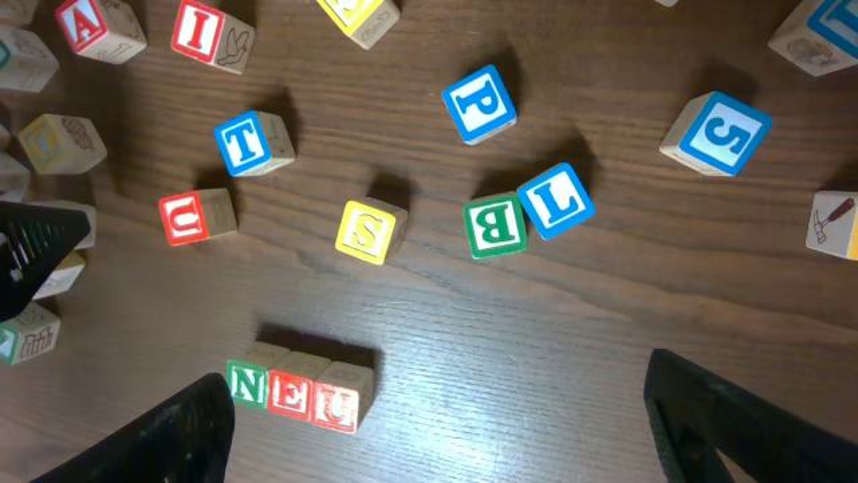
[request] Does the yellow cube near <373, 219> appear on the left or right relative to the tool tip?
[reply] left
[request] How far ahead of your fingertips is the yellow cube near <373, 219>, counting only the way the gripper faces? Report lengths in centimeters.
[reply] 15.3
